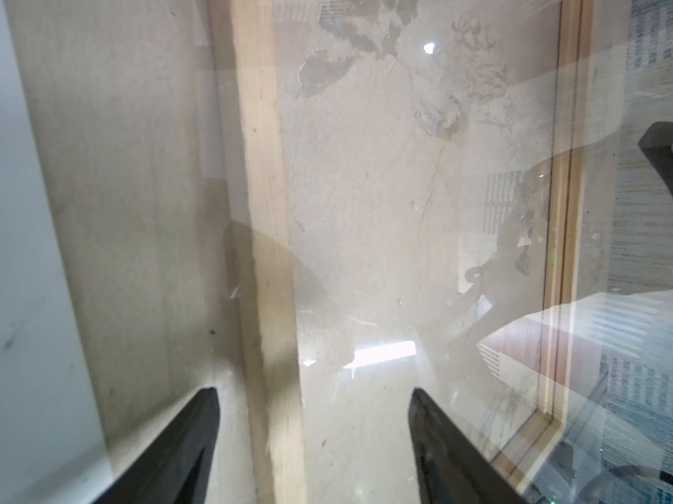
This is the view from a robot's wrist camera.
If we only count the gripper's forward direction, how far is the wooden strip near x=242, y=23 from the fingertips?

5.7 centimetres in the pointing direction.

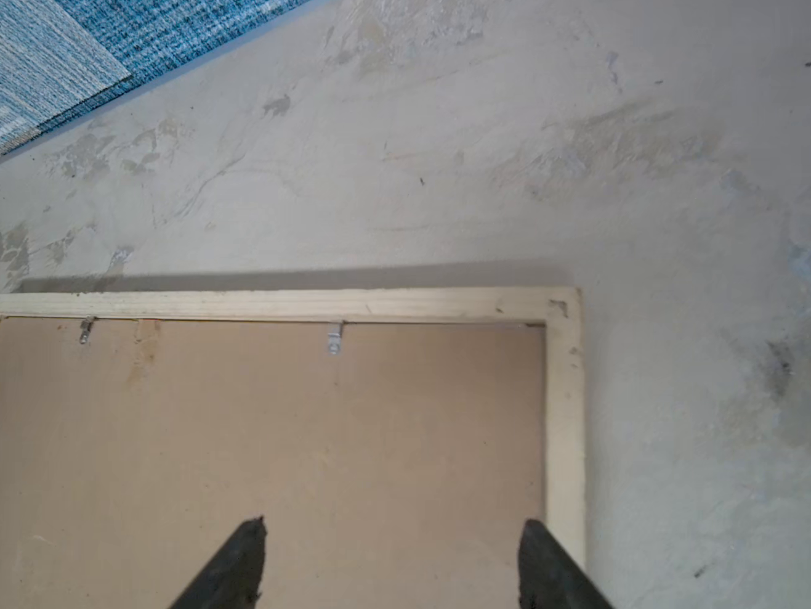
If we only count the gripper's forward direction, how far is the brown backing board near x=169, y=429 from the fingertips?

14.1 centimetres in the pointing direction.

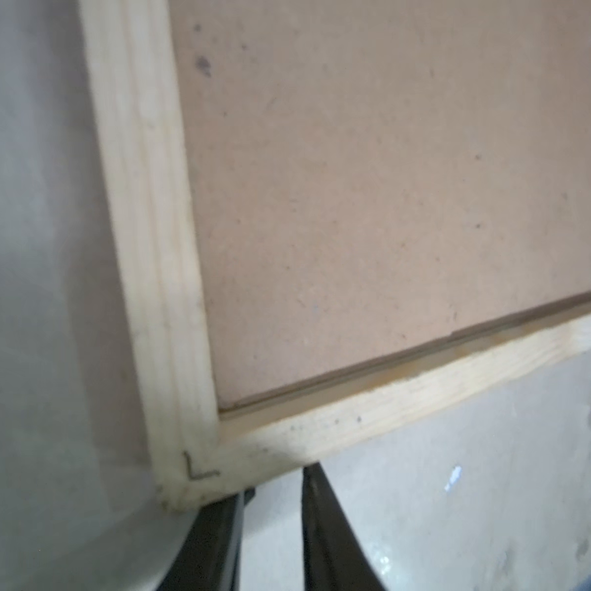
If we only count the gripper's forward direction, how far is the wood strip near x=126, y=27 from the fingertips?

1.4 centimetres in the pointing direction.

